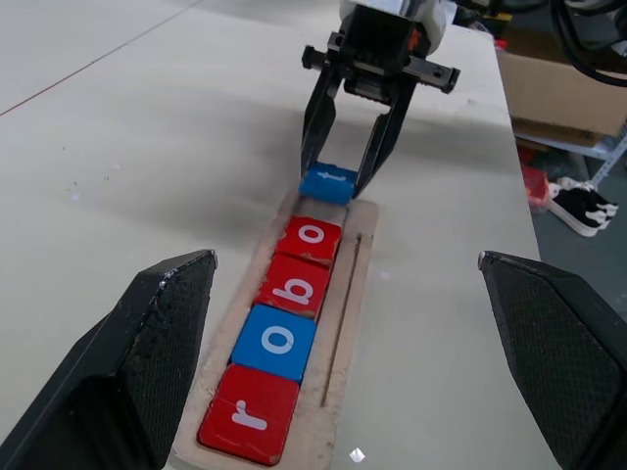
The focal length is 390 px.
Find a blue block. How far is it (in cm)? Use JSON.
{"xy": [275, 342], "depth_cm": 17.0}
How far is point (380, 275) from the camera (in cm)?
21.6
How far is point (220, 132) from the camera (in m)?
0.289
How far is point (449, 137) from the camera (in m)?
0.339
